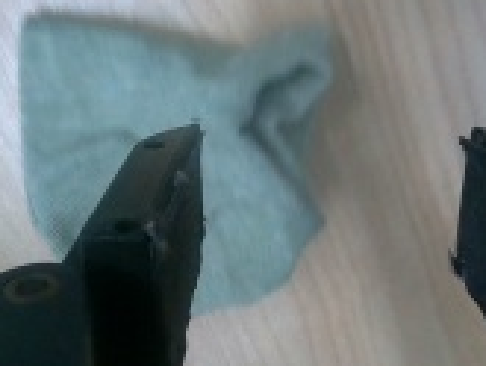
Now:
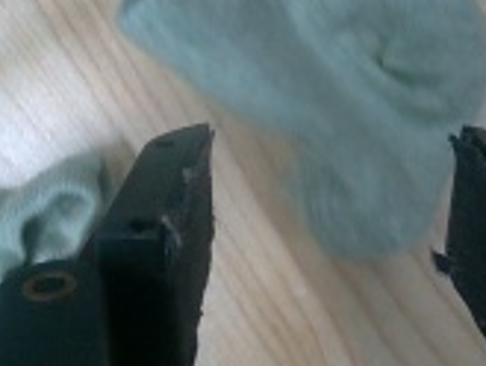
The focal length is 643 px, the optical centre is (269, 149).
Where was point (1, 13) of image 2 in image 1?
out of view
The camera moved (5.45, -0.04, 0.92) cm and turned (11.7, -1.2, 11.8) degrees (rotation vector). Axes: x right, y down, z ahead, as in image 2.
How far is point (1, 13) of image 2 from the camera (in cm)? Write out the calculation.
Match in image 1: out of view, so can't triangulate
Estimated depth ≈ 16.3 cm
